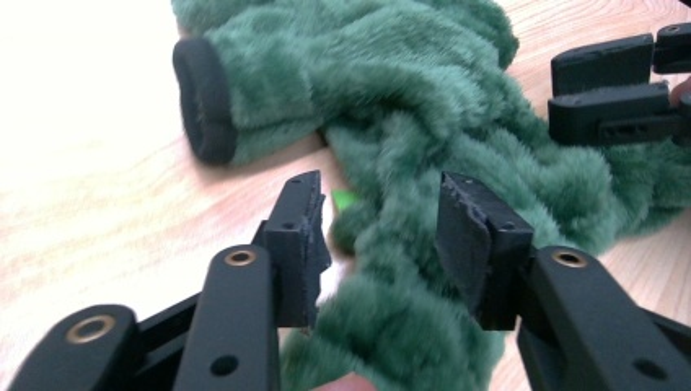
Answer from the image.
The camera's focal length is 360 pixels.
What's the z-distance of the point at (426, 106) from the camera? about 127 millimeters
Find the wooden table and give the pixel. (98, 202)
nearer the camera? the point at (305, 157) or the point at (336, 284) the point at (336, 284)
